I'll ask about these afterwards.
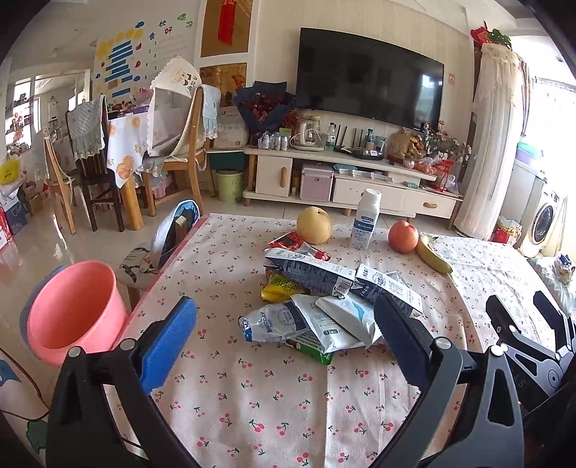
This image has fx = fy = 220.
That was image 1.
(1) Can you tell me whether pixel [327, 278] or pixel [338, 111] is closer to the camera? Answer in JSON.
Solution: {"result": "pixel [327, 278]"}
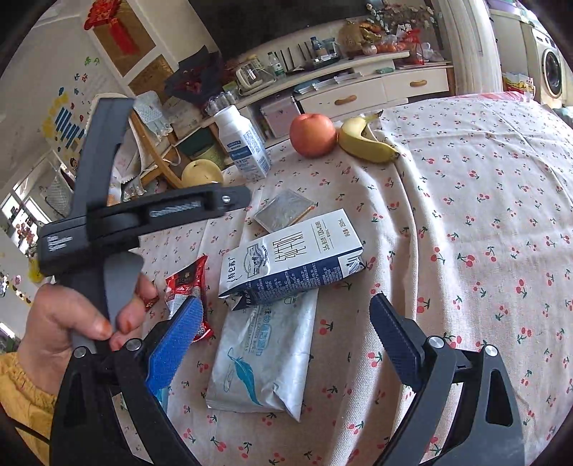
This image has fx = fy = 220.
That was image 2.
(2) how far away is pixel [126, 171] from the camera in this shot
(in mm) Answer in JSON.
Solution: {"result_mm": 1134}
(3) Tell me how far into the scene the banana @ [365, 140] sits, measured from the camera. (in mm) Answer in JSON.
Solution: {"result_mm": 269}
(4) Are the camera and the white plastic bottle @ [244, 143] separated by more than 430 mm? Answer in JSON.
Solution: {"result": false}
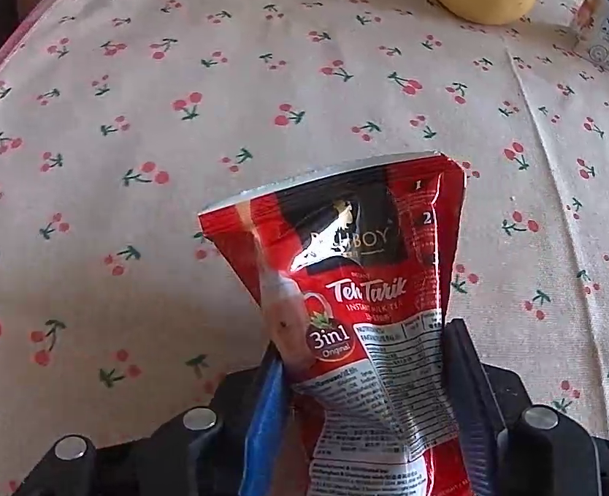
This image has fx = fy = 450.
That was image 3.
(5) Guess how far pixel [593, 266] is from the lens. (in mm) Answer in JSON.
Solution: {"result_mm": 168}
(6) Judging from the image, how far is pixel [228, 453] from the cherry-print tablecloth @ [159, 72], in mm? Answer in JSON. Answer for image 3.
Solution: {"result_mm": 182}
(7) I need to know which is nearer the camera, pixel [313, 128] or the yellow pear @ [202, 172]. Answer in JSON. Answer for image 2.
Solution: {"result": "pixel [313, 128]"}
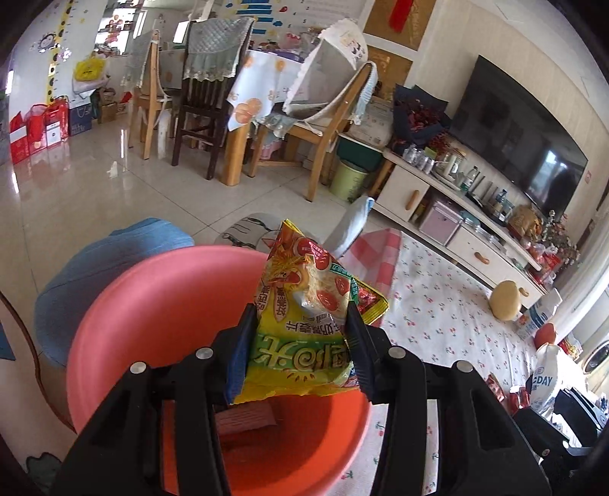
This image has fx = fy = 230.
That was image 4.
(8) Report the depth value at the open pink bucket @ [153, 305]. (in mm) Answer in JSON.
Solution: {"result_mm": 176}
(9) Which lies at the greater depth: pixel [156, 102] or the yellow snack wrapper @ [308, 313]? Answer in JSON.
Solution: {"result": "pixel [156, 102]"}
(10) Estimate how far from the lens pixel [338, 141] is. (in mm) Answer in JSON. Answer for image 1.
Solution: {"result_mm": 1627}
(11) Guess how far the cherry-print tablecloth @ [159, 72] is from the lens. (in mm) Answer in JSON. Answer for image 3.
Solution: {"result_mm": 198}
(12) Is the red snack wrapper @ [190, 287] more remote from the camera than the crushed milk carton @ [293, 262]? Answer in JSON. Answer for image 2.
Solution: {"result": true}
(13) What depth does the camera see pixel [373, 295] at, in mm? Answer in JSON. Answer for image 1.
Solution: {"result_mm": 303}
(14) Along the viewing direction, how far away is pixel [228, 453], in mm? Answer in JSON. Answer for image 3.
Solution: {"result_mm": 75}
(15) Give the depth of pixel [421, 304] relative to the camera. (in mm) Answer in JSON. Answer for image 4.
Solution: {"result_mm": 304}
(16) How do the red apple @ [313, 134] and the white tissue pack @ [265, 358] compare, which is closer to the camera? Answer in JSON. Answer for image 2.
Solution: {"result": "white tissue pack"}
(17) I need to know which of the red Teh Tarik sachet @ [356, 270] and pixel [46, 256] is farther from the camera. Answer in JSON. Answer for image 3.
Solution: {"result": "pixel [46, 256]"}
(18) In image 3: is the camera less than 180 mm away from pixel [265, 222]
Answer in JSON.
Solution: {"result": true}
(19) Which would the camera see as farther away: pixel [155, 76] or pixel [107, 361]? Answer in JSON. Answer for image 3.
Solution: {"result": "pixel [155, 76]"}
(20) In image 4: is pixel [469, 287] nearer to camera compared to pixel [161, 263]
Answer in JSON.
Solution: {"result": false}
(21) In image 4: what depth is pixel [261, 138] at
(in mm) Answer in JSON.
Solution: {"result_mm": 1276}
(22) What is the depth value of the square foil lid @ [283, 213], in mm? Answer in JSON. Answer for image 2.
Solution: {"result_mm": 275}
